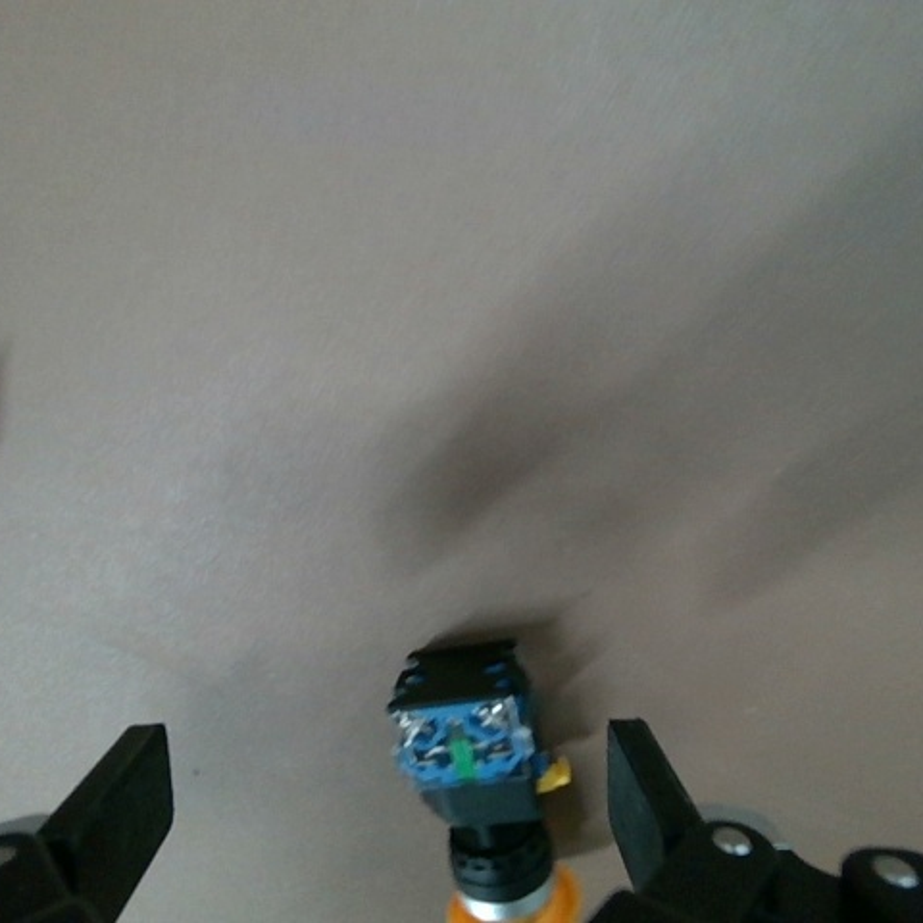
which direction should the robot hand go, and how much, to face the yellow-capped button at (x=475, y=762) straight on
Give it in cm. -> right 2.0, down 2.0
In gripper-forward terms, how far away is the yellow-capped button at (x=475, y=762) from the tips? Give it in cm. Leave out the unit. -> 2.5
